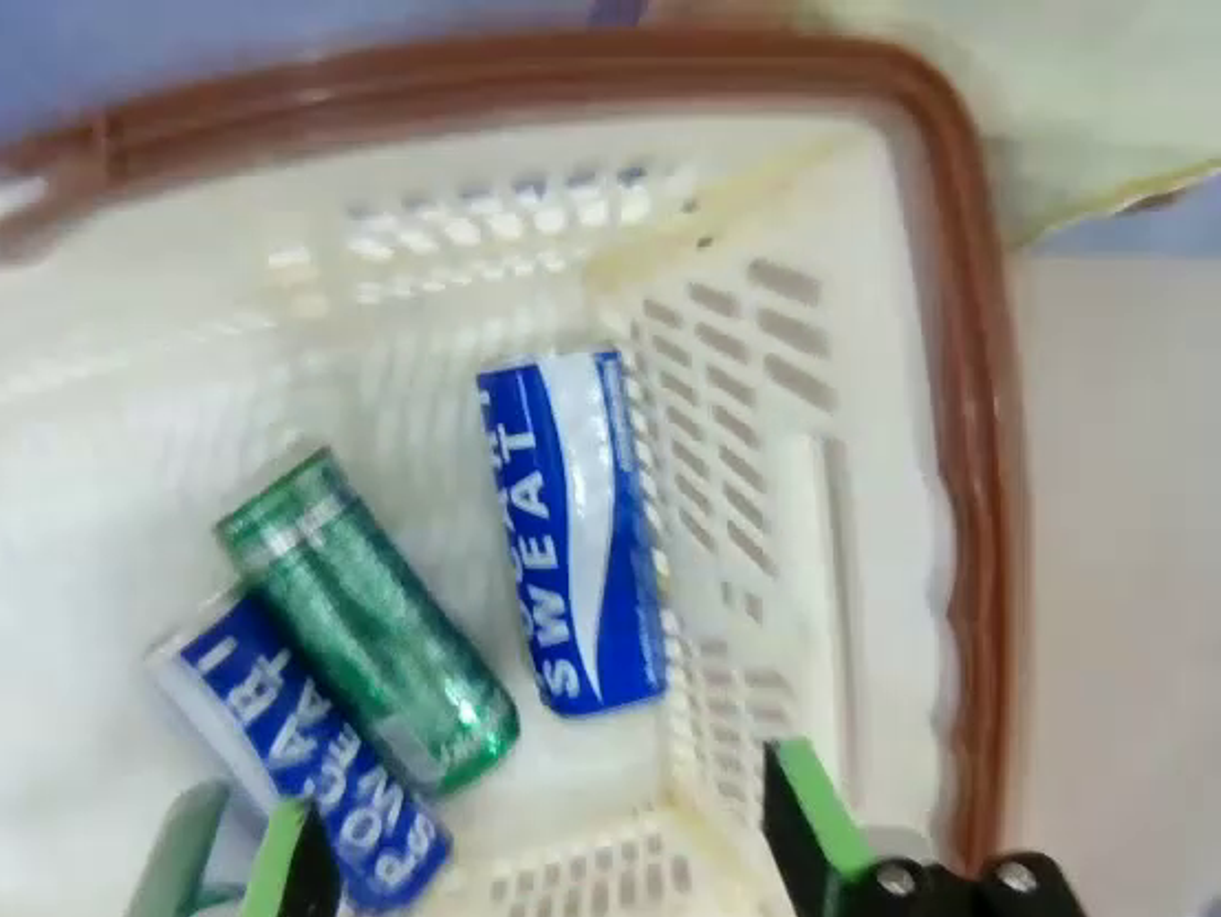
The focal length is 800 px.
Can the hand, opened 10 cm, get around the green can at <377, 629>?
yes
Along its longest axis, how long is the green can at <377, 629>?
roughly 13 cm
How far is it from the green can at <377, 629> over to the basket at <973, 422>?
roughly 20 cm
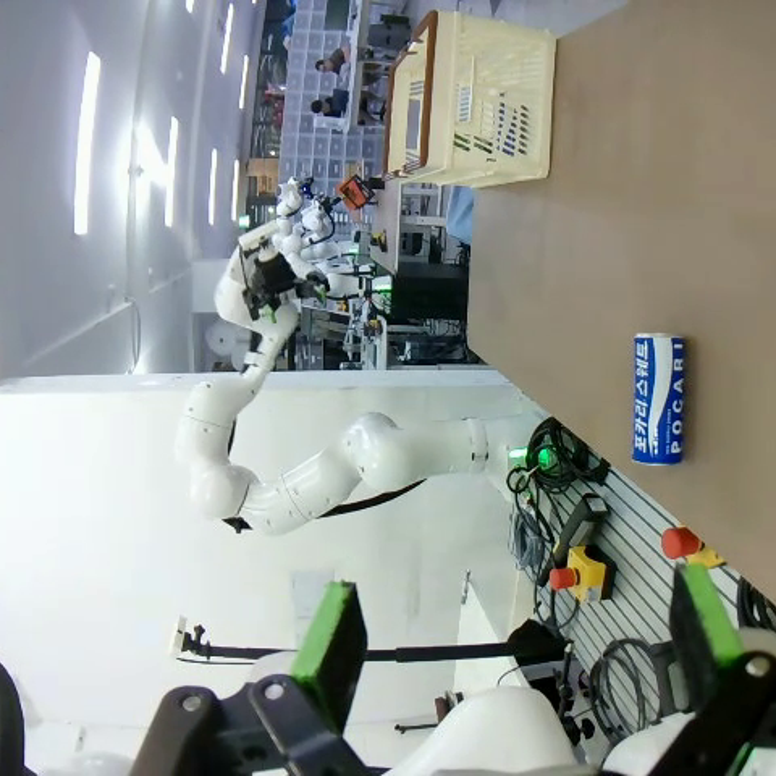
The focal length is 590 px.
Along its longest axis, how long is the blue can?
roughly 13 cm
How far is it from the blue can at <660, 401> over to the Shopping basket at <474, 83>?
roughly 56 cm
